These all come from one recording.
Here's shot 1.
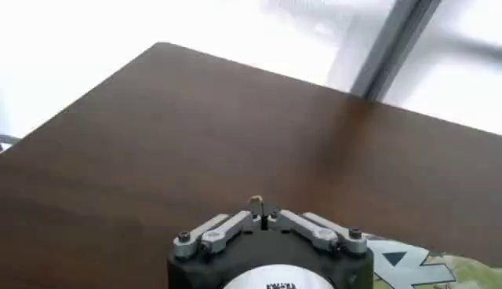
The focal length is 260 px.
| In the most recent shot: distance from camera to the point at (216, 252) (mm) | 120 |
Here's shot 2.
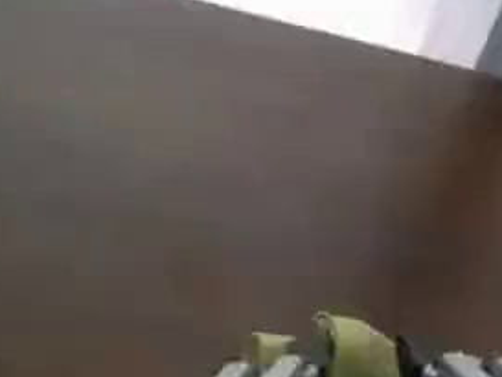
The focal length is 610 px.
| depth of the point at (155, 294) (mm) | 294 |
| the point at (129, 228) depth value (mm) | 324 |
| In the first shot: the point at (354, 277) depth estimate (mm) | 109 |
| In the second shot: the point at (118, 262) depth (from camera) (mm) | 307 |
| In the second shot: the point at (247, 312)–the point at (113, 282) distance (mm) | 64 |
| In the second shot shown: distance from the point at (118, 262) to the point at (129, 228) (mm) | 23 |
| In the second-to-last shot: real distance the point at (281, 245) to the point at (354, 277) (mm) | 35 |
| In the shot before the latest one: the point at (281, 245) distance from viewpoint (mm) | 126 |
